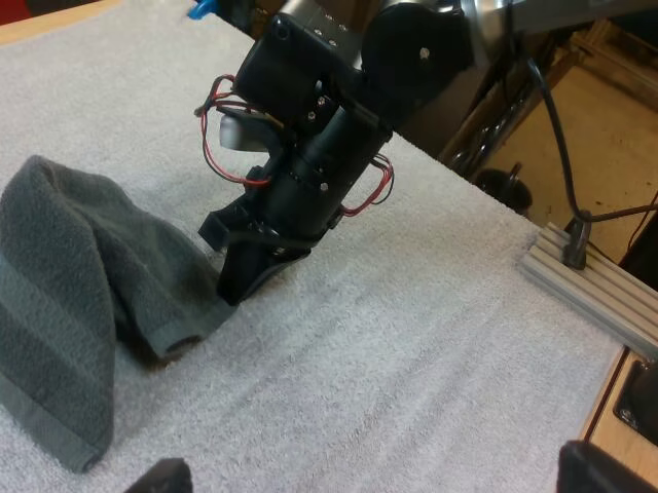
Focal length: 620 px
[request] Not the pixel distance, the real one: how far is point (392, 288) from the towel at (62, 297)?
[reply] Roughly 239 millimetres.
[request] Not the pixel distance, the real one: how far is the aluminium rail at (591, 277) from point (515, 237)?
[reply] Roughly 75 millimetres.
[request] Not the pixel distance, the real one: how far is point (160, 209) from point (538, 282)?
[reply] Roughly 324 millimetres.
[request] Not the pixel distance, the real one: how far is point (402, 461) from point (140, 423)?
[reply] Roughly 164 millimetres.
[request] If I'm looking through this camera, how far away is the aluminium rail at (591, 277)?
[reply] The aluminium rail at (591, 277) sits about 559 millimetres away.
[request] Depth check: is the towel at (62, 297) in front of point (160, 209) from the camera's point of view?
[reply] yes
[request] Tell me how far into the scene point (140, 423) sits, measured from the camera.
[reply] 364 millimetres, roughly.
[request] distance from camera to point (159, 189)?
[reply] The depth is 483 millimetres.
